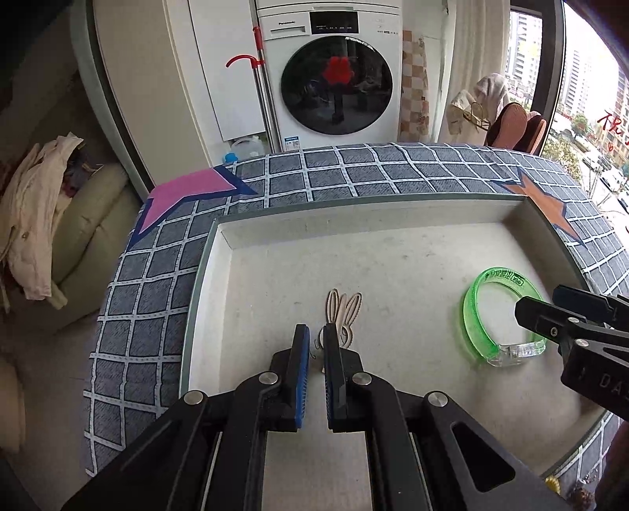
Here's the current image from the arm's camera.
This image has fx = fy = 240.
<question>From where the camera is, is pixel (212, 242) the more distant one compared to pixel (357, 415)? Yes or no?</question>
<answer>yes</answer>
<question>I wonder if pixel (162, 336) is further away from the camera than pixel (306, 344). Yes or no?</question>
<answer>yes</answer>
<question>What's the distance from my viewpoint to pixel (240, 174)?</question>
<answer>26.8 cm.</answer>
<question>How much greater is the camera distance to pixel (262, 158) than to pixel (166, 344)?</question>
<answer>The gap is 12.9 cm.</answer>
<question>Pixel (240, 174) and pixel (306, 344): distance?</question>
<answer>My estimate is 23.6 cm.</answer>
